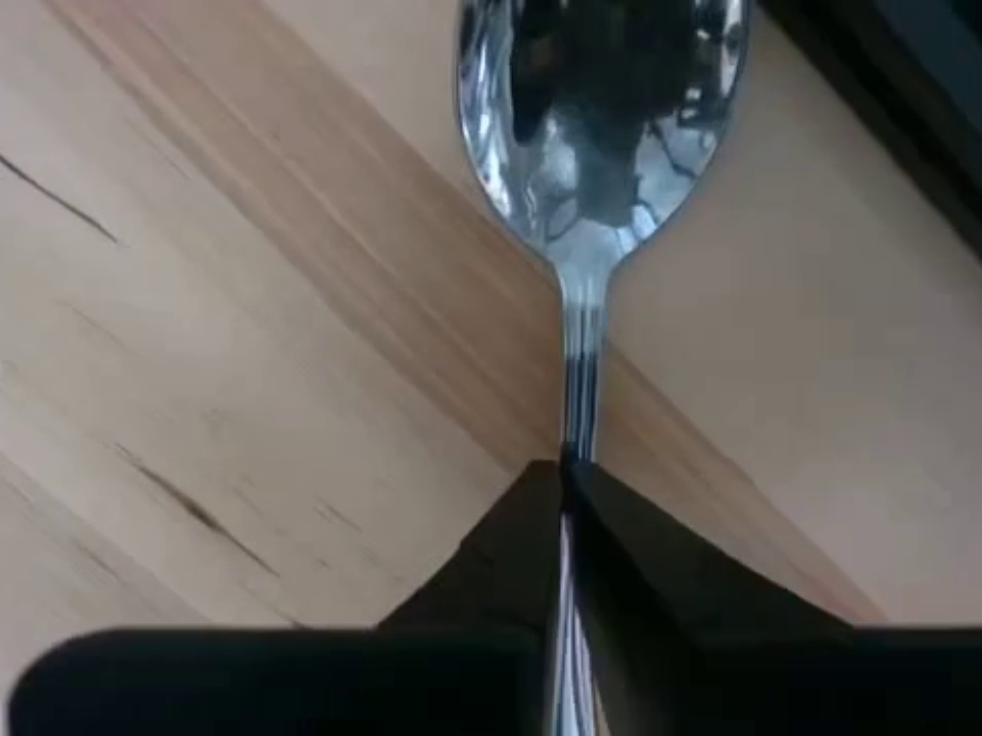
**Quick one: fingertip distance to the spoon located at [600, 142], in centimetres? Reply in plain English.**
Straight-line range from the fingertips to the spoon located at [600, 142]: 5.4 centimetres.

